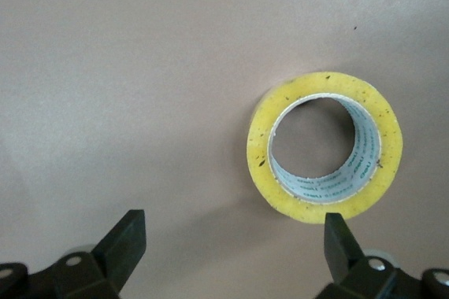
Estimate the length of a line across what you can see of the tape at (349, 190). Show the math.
Real size: about 11.1 cm
Edge pixels: (247, 161), (400, 132)
Size in pixels = sqrt((400 - 247)^2 + (161 - 132)^2) = 156 px
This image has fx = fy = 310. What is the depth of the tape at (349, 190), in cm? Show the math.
Distance from the camera = focal length * real size / size in pixels = 310 * 11.1 / 156 = 22.1 cm
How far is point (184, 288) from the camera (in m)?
0.281
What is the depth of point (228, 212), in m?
0.273
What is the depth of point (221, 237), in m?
0.275
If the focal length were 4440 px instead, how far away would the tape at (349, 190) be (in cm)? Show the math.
Distance from the camera = focal length * real size / size in pixels = 4440 * 11.1 / 156 = 315.9 cm
